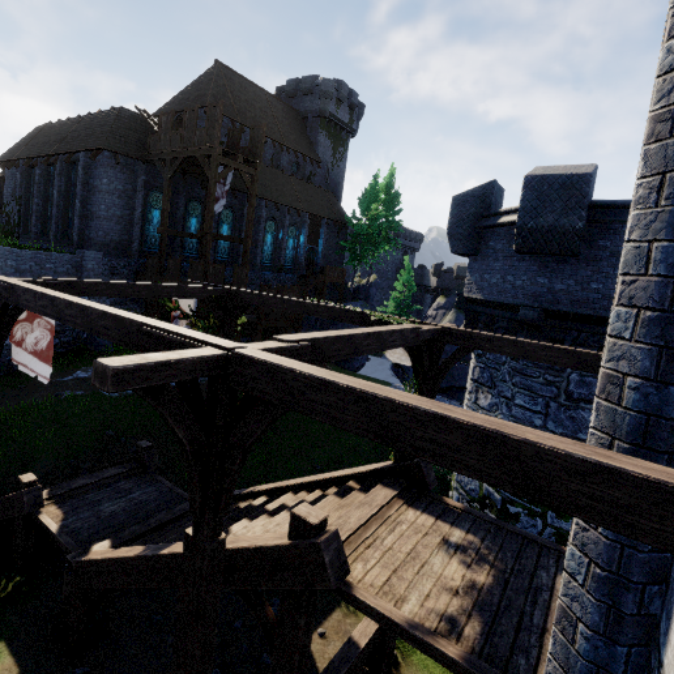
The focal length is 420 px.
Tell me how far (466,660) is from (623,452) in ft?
8.55

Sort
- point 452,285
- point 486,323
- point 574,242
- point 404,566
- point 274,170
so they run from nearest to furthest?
point 404,566, point 574,242, point 486,323, point 274,170, point 452,285

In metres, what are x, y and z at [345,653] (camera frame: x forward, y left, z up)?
(7.18, -0.10, -5.07)

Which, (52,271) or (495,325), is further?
(52,271)

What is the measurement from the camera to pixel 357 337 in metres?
5.86

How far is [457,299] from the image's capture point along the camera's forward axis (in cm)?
1366

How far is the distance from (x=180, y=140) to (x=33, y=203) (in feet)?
45.0

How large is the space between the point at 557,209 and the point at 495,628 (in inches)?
331

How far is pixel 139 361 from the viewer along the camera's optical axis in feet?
10.0

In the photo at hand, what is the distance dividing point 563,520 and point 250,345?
1039cm

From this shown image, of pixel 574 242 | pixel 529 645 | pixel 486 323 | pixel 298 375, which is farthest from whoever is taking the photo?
pixel 486 323

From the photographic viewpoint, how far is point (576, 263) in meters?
10.0

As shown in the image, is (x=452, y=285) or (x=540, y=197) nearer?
(x=540, y=197)

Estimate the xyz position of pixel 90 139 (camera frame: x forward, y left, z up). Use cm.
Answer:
(2293, 1457, 1174)

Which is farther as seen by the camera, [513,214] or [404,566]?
[513,214]

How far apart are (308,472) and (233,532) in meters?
11.1

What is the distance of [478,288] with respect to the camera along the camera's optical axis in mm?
12802

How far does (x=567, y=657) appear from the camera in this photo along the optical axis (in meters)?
3.66

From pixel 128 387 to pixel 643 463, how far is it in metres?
3.18

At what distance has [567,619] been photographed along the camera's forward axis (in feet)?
12.1

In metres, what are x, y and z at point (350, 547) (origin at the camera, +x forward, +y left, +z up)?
(5.65, -0.15, -2.69)

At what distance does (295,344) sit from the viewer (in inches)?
182

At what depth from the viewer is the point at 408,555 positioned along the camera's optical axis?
575cm
